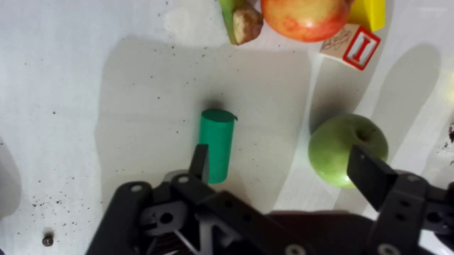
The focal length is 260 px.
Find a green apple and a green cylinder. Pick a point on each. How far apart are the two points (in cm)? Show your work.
Green apple: at (329, 152), depth: about 23.0 cm
Green cylinder: at (217, 138), depth: about 21.5 cm
Offset in the image plane: about 9.9 cm
Depth offset = 23.0 - 21.5 = 1.5 cm
Straight-line distance = sqrt(offset in the image plane^2 + depth offset^2) = sqrt(9.9^2 + 1.5^2) = 10.0 cm
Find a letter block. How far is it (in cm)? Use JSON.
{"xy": [351, 46], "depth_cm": 21.6}
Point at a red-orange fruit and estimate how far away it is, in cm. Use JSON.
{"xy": [306, 17], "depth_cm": 16.0}
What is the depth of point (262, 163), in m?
0.277
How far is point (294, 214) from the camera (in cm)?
9.6
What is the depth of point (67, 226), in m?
0.232
